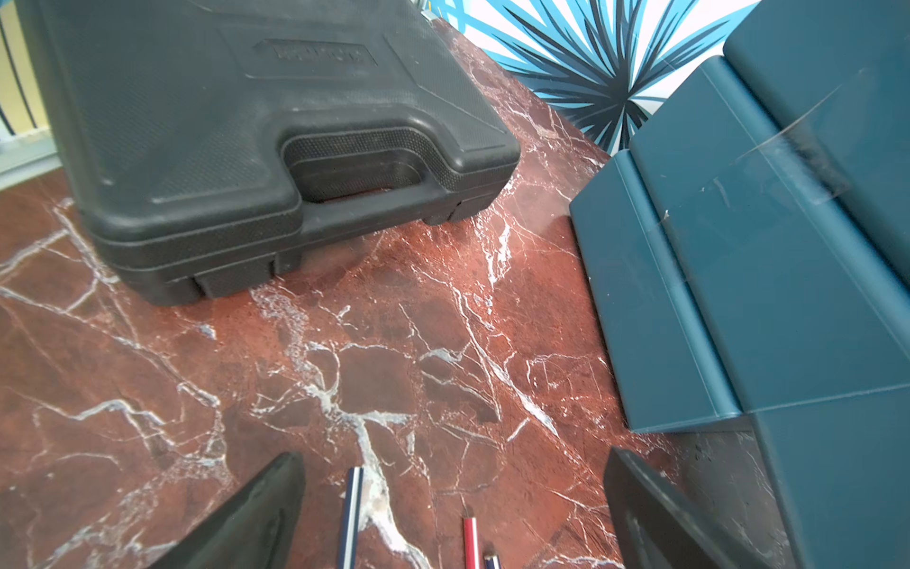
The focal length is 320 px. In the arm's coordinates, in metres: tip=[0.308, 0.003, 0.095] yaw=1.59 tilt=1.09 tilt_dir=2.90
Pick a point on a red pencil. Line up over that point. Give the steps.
Red pencil: pixel (469, 526)
Going straight down, the gripper lands at: (380, 477)
Offset right in the image ≈ 0.047 m
Offset up in the image ≈ -0.020 m
Image right, in the arm's axes = (cos(yaw), sin(yaw)) = (cos(1.59), sin(1.59)) = (-0.019, 1.000)
Image up, in the arm's axes = (-sin(yaw), cos(yaw)) = (-1.000, -0.019)
Move = offset right * image right + offset up * image up = 0.047 * (-0.019, 1.000) + (-0.020) * (-1.000, -0.019) = (0.019, 0.047) m
Goal = tip + move = (0.308, 0.003) + (0.019, 0.047) = (0.327, 0.050) m
Length of the move = sqrt(0.019^2 + 0.047^2) = 0.051 m
Lined up to begin with (within 0.02 m)? 0.051 >= 0.02, so no
